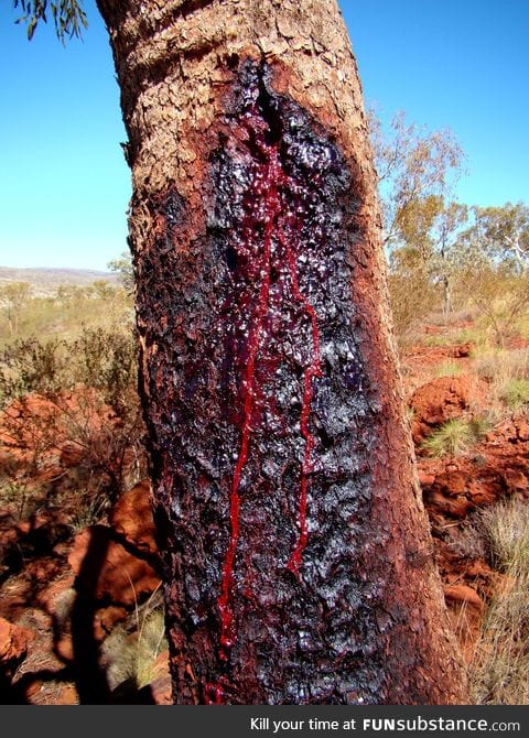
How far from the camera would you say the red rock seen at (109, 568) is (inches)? It's roughly 85 inches from the lens.
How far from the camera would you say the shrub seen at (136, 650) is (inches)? It's roughly 75 inches from the lens.
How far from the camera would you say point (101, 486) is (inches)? It's roughly 117 inches from the lens.
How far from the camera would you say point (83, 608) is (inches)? It's roughly 83 inches from the lens.
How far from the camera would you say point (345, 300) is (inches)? It's roughly 34 inches from the lens.
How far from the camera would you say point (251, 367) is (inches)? It's roughly 33 inches from the lens.
